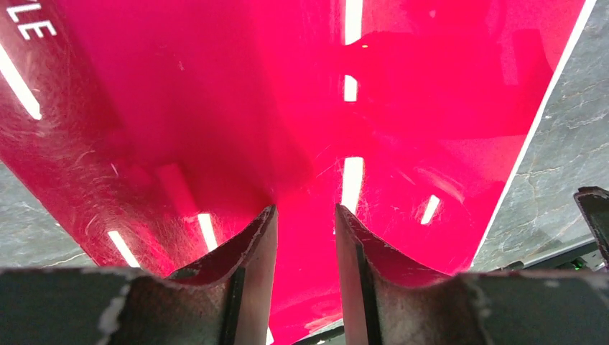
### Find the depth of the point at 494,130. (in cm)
~17.9 centimeters

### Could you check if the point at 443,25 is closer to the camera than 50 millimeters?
Nope

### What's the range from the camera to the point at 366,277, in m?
~0.071 meters

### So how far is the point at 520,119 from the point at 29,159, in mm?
~233 millimeters

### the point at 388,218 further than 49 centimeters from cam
Nope

